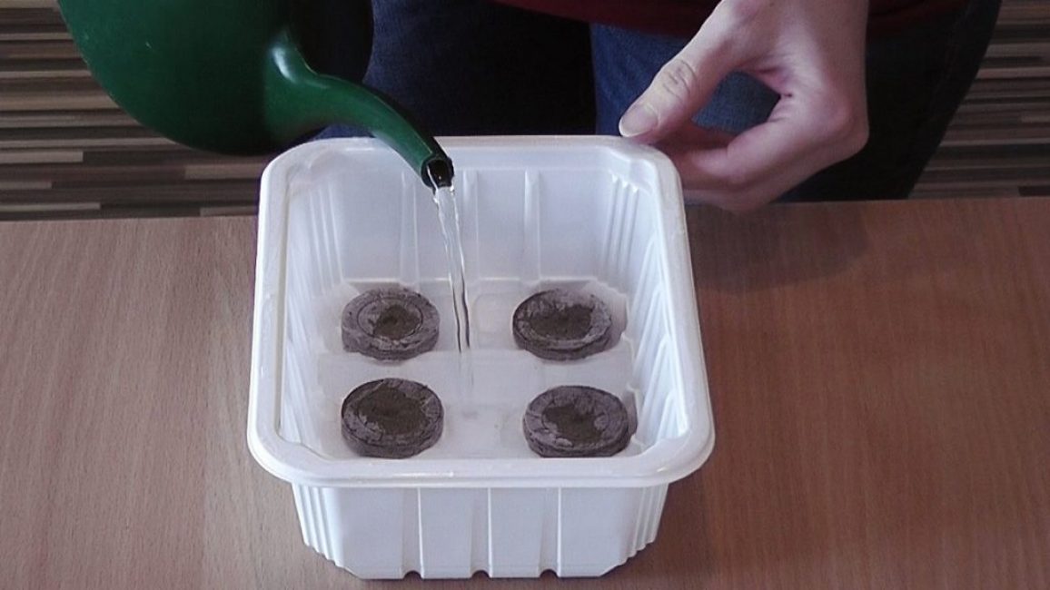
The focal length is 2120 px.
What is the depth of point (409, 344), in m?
0.818
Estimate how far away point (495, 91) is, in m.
1.017
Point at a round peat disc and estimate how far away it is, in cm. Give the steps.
Pixel: (577, 423)
Edges: (522, 421), (628, 424)
Size in the image = √((628 - 522)² + (424 - 421)²) = 106 px
Real size ≈ 3.9 cm
Depth = focal length × real size / size in the image = 2120 × 3.9 / 106 = 78.0 cm
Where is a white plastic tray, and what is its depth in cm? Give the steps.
Pixel: (481, 440)
Edges: (261, 226), (688, 471)
Size in the image = √((688 - 261)² + (471 - 226)²) = 492 px
Real size ≈ 18.6 cm
Depth = focal length × real size / size in the image = 2120 × 18.6 / 492 = 80.1 cm
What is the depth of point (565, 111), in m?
1.072
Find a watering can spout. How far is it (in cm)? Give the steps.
Pixel: (341, 104)
Edges: (266, 73), (450, 165)
Size in the image = √((450 - 266)² + (165 - 73)²) = 206 px
Real size ≈ 7.4 cm
Depth = focal length × real size / size in the image = 2120 × 7.4 / 206 = 76.2 cm
